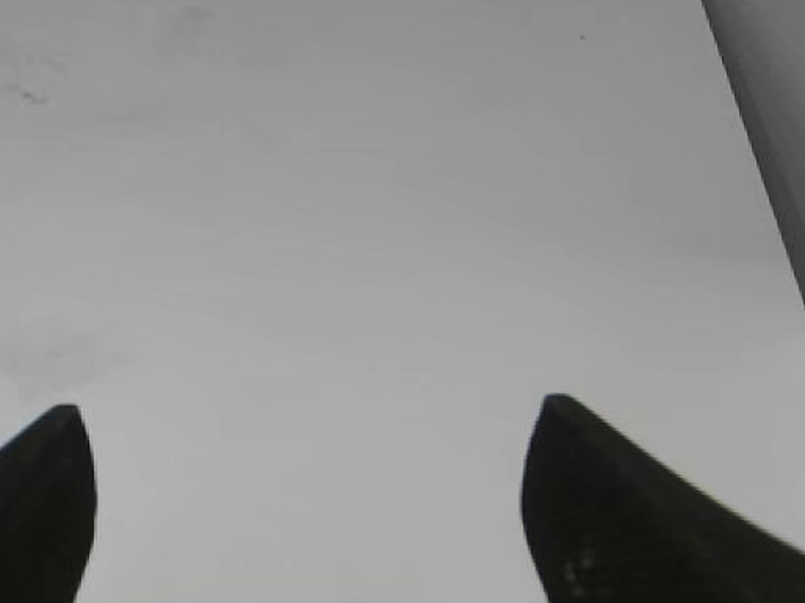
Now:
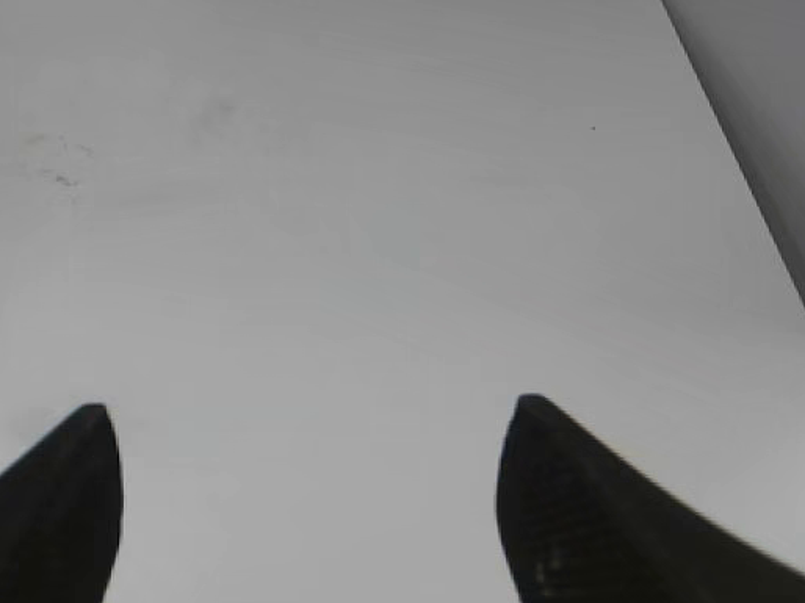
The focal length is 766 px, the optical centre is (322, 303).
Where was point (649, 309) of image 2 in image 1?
[625, 235]
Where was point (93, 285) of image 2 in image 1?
[66, 213]
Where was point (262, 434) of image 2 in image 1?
[240, 366]
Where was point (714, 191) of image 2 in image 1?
[700, 109]
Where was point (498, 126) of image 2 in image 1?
[484, 36]
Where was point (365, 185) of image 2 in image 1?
[344, 103]
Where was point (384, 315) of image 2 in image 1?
[361, 243]
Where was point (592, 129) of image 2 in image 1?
[580, 40]
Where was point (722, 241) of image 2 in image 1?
[703, 163]
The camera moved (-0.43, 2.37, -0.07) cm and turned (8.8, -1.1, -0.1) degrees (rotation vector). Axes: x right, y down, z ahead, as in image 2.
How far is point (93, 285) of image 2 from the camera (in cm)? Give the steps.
Match in image 1: (66, 213)
Lens distortion: small
With the camera's turn undone = (66, 213) rotated by (-8.8, 1.1, 0.1) degrees = (84, 331)
Shift in y = 331 - 285 = 46 px
Pixels from centre = 331 - 303 = 28 px
Depth = (focal length * move down - pixels from centre * move ahead) / shift = (766 * 2.37 - 28 * (-0.07)) / 46 = (1815.42 - (-1.96)) / 46 = 1817.38 / 46 = 39.5 cm
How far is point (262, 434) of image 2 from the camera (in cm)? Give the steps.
Match in image 1: (240, 366)
Lens distortion: small
With the camera's turn undone = (240, 366) rotated by (-8.8, 1.1, 0.1) degrees = (253, 487)
Shift in y = 487 - 434 = 53 px
Pixels from centre = 487 - 303 = 184 px
Depth = (focal length * move down - pixels from centre * move ahead) / shift = (766 * 2.37 - 184 * (-0.07)) / 53 = (1815.42 - (-12.88)) / 53 = 1828.3 / 53 = 34.5 cm
